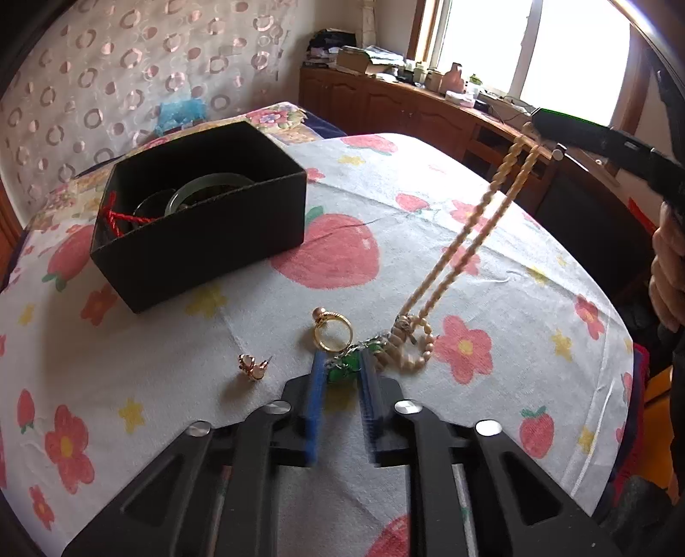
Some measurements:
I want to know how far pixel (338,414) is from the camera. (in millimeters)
116

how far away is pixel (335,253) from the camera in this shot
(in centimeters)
17.8

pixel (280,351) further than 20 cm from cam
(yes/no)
no

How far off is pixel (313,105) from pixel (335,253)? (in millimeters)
2061

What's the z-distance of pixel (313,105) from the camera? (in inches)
65.4

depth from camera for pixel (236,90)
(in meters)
1.375

